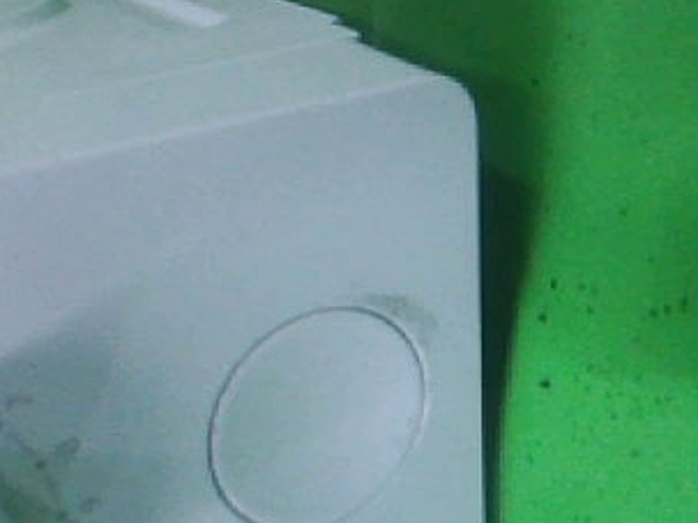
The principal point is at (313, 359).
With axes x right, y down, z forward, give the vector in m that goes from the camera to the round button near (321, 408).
(0.001, 0.008, 0.161)
